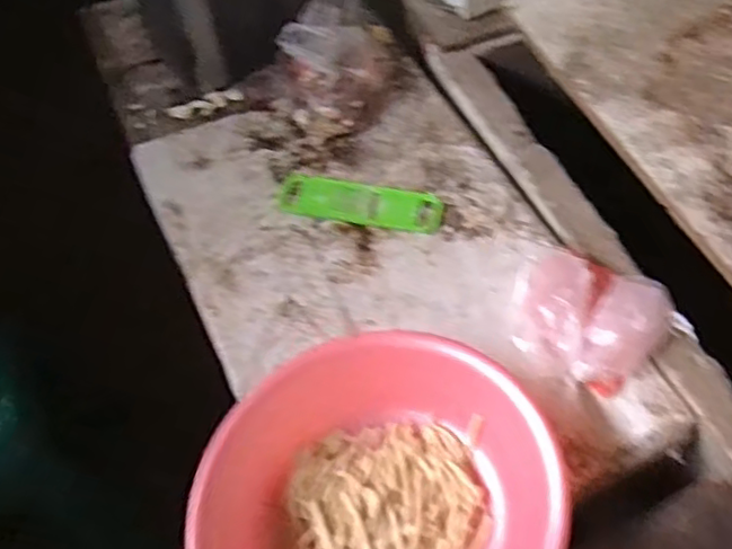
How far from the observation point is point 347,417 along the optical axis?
99.8 centimetres

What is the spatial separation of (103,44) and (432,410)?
1.061 metres

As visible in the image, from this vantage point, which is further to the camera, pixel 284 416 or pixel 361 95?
pixel 361 95

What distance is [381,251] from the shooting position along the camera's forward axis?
1.182 metres

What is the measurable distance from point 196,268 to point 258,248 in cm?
10.0

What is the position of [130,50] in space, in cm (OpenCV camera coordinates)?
(-47.3, -46.8, 158.2)

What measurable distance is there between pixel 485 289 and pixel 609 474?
0.335 m

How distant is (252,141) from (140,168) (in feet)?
0.642

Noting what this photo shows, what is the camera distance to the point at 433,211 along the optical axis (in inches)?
48.08

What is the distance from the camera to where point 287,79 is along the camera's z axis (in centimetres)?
137.5

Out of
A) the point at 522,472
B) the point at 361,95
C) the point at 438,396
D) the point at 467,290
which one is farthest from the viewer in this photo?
the point at 361,95

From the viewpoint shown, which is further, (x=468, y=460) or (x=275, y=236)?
(x=275, y=236)

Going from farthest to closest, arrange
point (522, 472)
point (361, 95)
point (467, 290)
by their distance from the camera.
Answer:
point (361, 95) → point (467, 290) → point (522, 472)

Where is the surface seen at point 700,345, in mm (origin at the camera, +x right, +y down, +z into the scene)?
(500, 108, 995)

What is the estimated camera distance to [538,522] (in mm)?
813

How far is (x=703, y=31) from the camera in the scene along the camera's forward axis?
1.364 m

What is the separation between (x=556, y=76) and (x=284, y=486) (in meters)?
0.872

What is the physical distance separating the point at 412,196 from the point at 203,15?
0.501 meters

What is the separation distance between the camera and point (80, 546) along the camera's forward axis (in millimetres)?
1296

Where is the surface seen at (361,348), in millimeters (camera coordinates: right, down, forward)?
(0, 99, 972)

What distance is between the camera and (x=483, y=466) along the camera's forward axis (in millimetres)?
939

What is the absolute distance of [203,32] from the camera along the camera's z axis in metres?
1.351

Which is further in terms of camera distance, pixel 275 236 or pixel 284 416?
pixel 275 236
